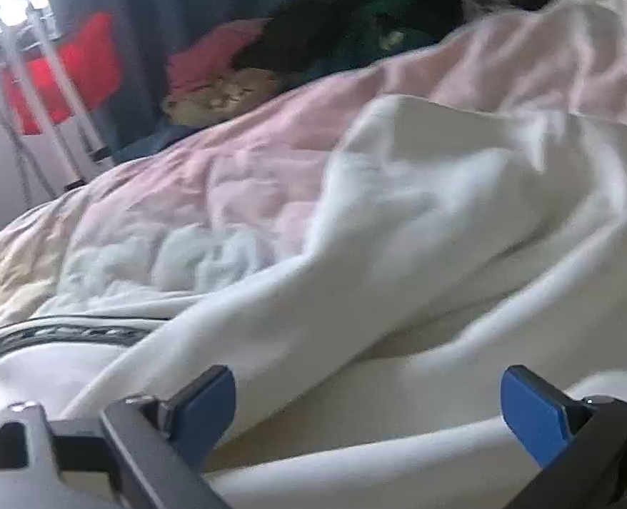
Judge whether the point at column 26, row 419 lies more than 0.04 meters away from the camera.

Yes.

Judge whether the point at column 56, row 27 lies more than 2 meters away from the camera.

No.

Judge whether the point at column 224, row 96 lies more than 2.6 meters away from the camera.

No.

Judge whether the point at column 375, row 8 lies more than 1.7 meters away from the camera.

No.

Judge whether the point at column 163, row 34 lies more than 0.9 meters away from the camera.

Yes.

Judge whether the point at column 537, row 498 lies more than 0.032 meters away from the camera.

Yes.

